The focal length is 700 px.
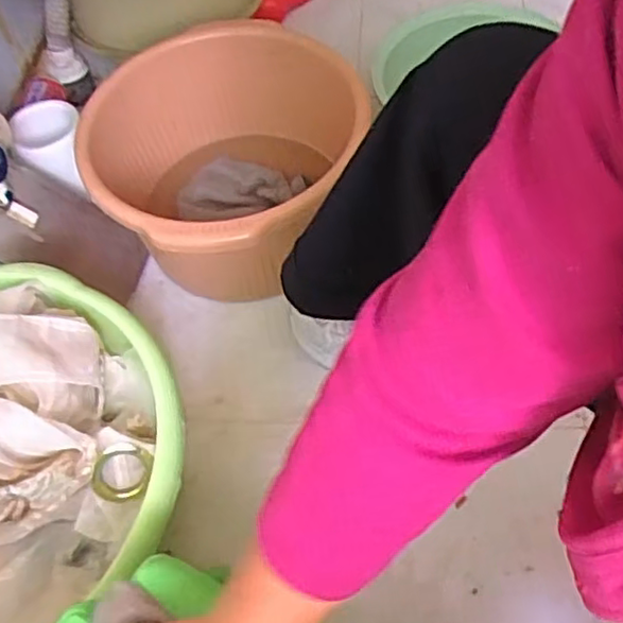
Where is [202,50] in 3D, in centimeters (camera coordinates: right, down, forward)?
(-15.6, -37.2, 100.8)

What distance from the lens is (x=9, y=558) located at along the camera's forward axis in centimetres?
65.8

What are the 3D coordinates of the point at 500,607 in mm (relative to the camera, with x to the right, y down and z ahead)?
(210, 329, 770)

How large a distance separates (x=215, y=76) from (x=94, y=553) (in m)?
0.68

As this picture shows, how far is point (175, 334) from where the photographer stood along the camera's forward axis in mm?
955

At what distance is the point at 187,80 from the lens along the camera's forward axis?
1020 mm

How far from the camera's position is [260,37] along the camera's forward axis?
39.48 inches

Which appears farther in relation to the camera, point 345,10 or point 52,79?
point 345,10

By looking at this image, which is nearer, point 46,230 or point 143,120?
point 46,230

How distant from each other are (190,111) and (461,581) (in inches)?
29.45

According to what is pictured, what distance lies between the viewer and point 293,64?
3.355ft

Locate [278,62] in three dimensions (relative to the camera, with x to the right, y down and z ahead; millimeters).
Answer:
(-48, -363, 1025)

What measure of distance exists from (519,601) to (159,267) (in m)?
0.63

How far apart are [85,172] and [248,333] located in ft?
0.98

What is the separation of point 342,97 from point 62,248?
0.46 m

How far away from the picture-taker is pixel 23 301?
0.76 meters

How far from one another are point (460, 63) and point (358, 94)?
409 millimetres

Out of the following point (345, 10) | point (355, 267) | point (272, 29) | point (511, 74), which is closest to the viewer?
point (511, 74)

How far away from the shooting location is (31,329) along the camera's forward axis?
27.41 inches

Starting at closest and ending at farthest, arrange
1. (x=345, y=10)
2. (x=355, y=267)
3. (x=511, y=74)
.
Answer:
(x=511, y=74), (x=355, y=267), (x=345, y=10)

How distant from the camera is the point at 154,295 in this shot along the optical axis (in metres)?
1.00

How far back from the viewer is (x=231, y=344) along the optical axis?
0.94m
